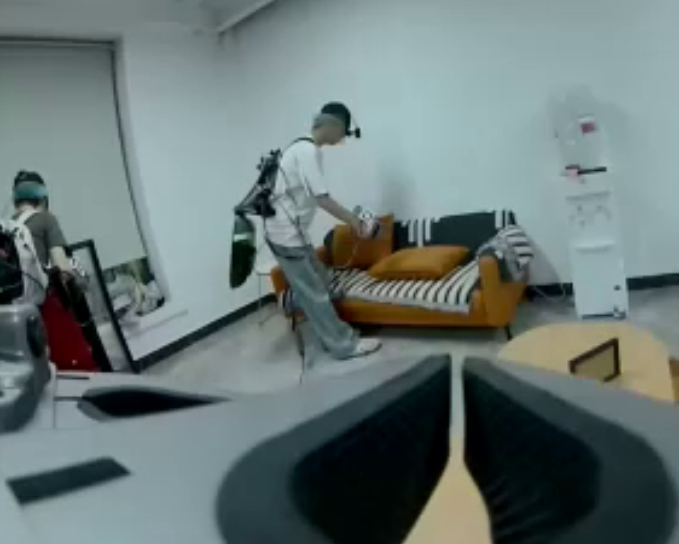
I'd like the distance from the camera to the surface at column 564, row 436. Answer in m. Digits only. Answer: 0.07
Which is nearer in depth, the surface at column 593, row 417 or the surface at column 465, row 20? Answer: surface at column 593, row 417
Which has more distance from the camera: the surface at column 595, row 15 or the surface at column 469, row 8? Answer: surface at column 469, row 8
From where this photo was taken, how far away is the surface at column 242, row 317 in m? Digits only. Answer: 3.55
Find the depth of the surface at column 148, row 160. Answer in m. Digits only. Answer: 2.86
